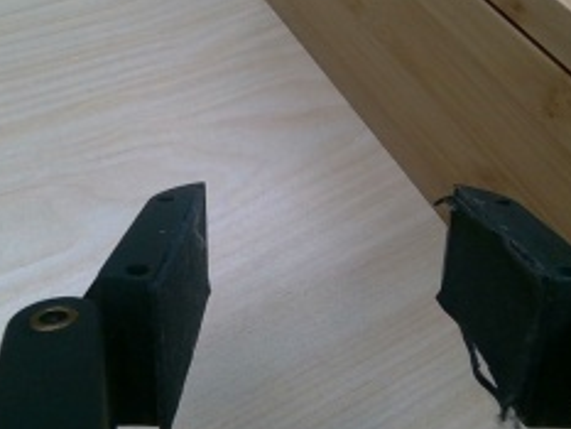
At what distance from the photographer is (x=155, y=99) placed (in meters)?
0.206

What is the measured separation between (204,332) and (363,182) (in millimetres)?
78

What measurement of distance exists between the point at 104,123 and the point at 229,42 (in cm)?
6.6

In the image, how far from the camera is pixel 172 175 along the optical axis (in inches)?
7.41

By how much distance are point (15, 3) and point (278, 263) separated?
169 millimetres

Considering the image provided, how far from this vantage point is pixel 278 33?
0.233 metres

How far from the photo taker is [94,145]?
19.2 centimetres

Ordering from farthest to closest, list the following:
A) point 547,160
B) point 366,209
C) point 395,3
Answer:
point 366,209, point 395,3, point 547,160

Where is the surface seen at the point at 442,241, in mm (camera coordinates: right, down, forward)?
(54, 9, 183)

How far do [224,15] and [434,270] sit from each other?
145mm

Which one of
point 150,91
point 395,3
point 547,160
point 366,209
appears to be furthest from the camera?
point 150,91

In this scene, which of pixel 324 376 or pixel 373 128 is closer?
pixel 324 376

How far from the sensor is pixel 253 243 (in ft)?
0.578

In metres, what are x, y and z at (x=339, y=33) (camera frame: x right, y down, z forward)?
(0.020, -0.069, 0.200)

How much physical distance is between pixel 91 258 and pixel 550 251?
0.444 feet

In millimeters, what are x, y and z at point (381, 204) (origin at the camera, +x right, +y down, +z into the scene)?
(34, -4, 189)

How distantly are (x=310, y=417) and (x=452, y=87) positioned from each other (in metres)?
0.104

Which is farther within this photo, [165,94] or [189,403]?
[165,94]

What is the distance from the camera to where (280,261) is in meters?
0.174

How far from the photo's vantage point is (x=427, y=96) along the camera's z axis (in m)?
0.169

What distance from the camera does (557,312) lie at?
7.3 centimetres

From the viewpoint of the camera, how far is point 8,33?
8.66 inches

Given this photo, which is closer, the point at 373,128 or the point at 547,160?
the point at 547,160
